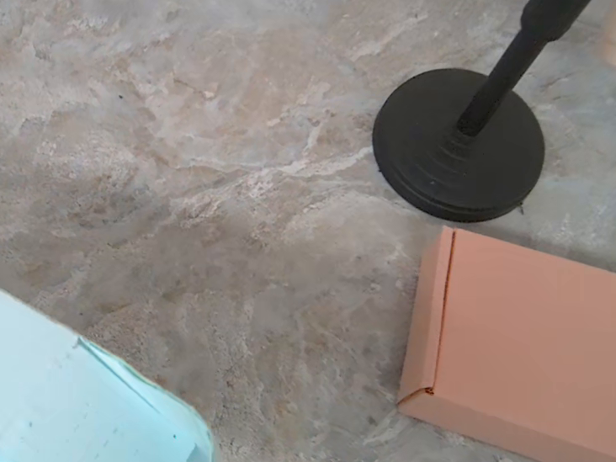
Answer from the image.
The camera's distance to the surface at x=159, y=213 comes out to 39.7 centimeters.
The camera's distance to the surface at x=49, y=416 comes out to 14.8 centimeters.
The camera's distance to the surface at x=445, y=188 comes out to 43.4 centimeters.
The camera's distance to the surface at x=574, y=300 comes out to 38.3 centimeters.
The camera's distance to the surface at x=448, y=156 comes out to 44.2 centimeters.
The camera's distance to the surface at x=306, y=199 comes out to 42.6 centimeters.
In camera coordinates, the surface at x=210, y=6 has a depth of 48.7 centimeters.
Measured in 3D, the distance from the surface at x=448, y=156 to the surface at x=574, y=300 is 11.9 centimeters.
